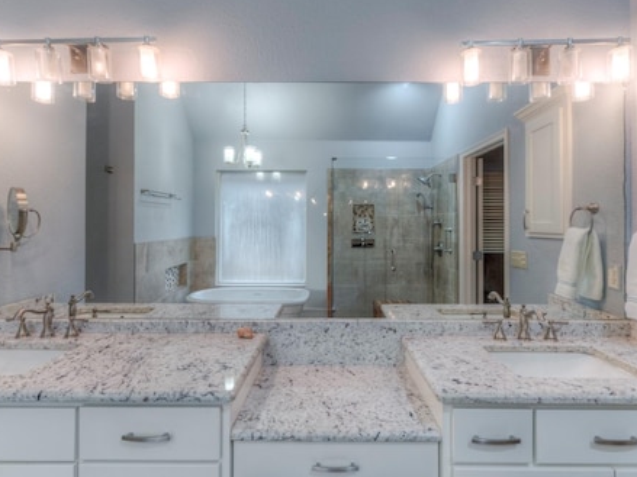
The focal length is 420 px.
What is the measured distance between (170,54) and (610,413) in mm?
2043

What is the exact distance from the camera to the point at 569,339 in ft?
5.74

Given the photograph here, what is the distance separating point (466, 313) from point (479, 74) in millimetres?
1025

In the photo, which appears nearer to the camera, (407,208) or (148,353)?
(148,353)

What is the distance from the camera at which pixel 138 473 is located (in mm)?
1238

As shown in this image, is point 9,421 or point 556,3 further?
point 556,3

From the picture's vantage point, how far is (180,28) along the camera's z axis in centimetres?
180

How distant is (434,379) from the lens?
1.29 meters

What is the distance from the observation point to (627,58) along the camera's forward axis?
1.68 meters

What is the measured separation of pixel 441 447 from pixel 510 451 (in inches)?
7.4

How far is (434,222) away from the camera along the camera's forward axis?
189cm

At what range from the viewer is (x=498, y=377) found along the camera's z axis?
51.5 inches

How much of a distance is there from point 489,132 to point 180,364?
1.55 m

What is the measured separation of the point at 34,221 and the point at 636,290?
247 cm

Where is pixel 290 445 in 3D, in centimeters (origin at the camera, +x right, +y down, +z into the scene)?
(-8, 59, 124)

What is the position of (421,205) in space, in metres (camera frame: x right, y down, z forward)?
(0.46, -0.15, 1.89)

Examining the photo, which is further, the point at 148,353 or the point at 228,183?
the point at 228,183

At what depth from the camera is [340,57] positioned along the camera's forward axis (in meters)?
1.80

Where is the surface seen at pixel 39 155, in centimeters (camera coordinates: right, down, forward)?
(-122, -37, 188)

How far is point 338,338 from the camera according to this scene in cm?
181

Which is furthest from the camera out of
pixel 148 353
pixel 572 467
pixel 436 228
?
pixel 436 228

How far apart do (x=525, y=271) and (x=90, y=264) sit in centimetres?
190

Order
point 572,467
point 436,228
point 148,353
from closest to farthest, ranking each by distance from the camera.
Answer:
point 572,467, point 148,353, point 436,228
